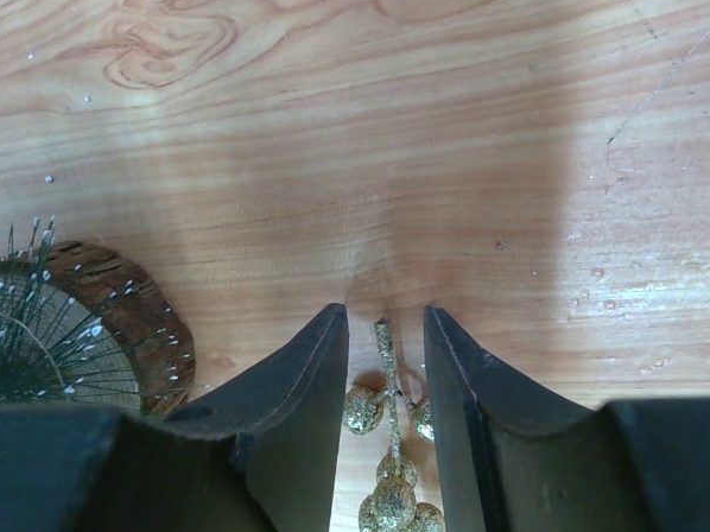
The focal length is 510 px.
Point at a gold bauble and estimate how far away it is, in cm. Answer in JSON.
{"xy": [363, 403], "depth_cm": 16.3}
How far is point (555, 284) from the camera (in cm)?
13.9
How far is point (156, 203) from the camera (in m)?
0.162
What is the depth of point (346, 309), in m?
0.156
